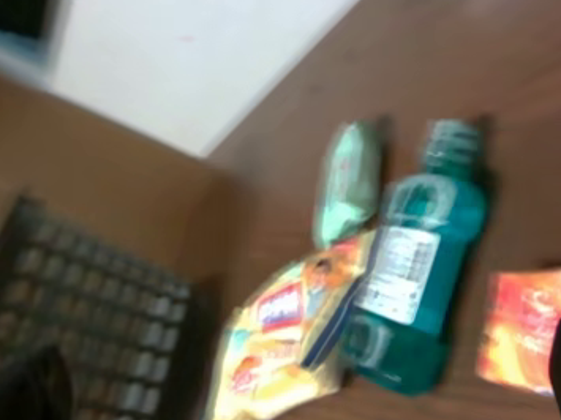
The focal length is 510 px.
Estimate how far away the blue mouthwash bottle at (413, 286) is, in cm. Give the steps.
Real size ≈ 16.9 cm
Edge pixels: (383, 385), (464, 124)
Size in the image = √((464 − 383)² + (385 − 124)²) = 273 px
Depth = focal length × real size ÷ size in the image = 510 × 16.9 ÷ 273 = 31.6 cm
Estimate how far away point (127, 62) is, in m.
0.912
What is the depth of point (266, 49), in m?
0.799
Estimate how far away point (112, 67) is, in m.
0.936
